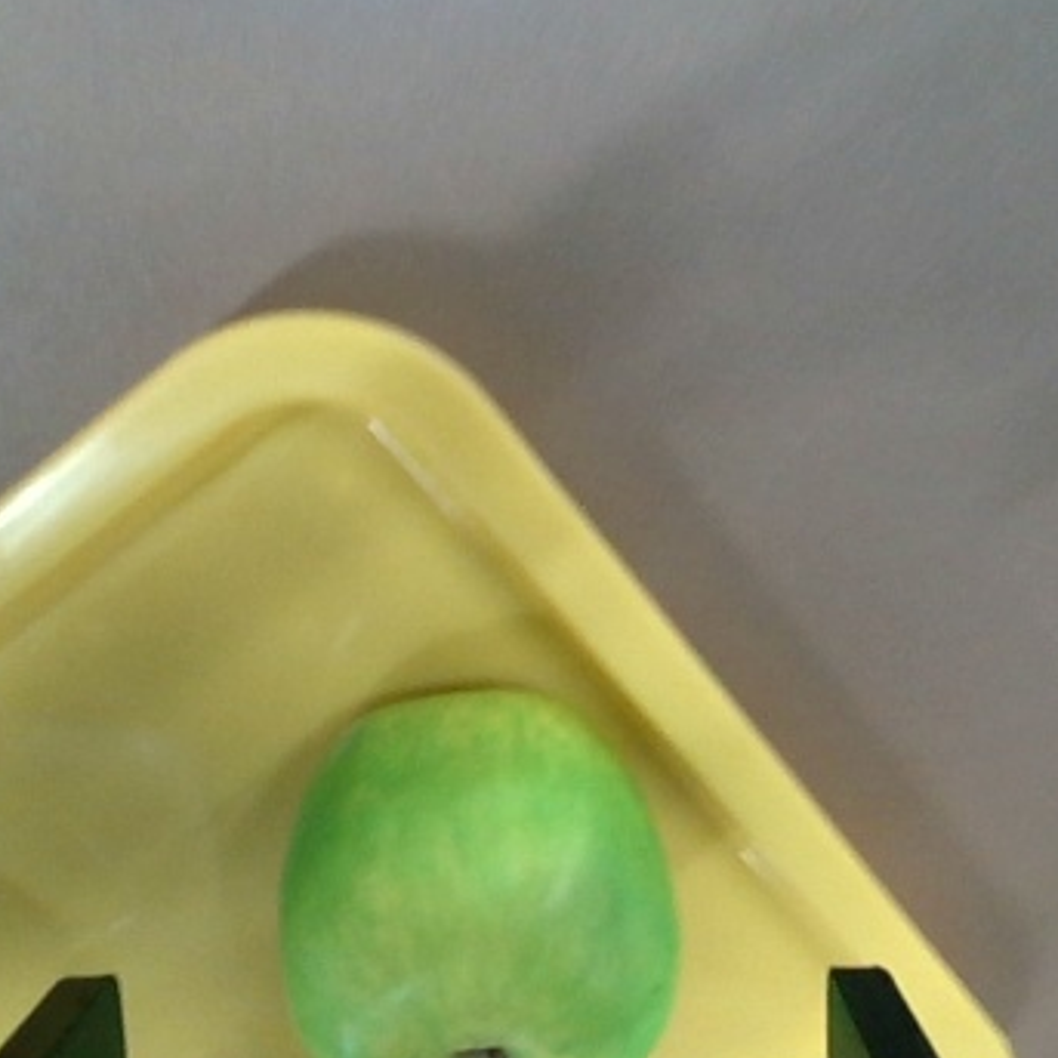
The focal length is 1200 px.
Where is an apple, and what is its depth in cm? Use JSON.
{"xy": [479, 911], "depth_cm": 19.9}
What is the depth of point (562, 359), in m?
0.23
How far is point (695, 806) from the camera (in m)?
0.27
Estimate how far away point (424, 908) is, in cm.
20.0
